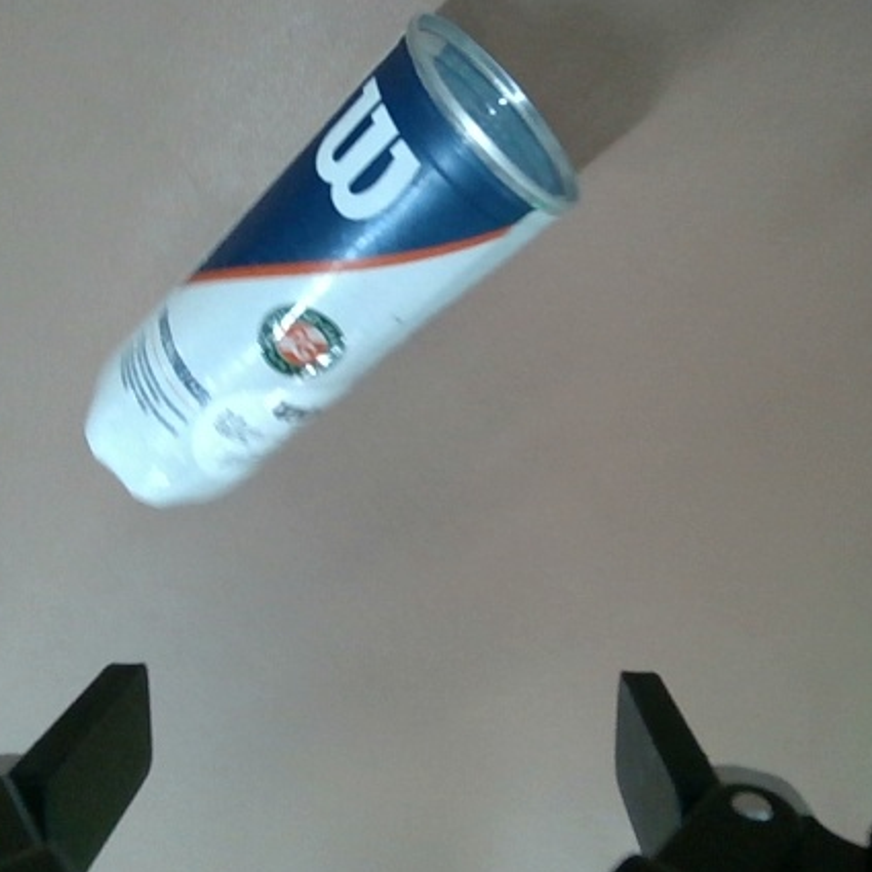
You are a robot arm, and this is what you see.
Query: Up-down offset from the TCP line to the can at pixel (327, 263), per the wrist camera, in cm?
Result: Up: 10.2 cm.
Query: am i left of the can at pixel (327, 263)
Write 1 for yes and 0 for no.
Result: 0
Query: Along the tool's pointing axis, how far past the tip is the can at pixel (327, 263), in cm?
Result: 9.4 cm.
